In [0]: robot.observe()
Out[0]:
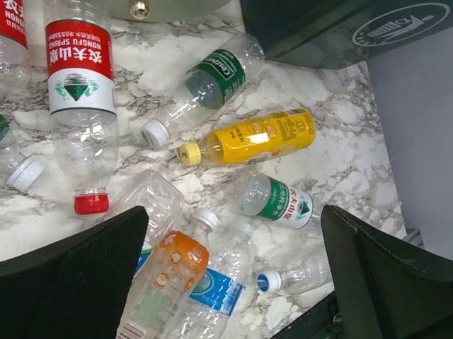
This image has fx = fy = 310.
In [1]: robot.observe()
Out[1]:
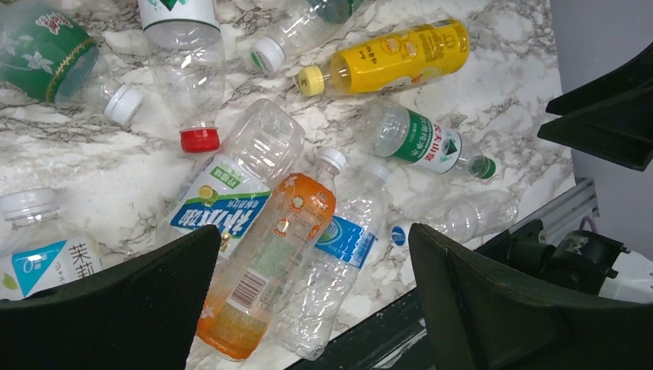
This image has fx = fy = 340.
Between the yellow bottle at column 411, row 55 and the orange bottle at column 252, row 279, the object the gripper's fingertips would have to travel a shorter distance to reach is the orange bottle.
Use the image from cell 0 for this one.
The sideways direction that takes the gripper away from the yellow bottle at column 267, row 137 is left.
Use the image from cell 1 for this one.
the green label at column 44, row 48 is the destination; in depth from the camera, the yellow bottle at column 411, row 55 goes closer
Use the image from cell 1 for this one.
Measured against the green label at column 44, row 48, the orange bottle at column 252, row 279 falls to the right in the image.
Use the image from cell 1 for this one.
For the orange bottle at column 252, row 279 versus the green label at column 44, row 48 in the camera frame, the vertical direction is down.
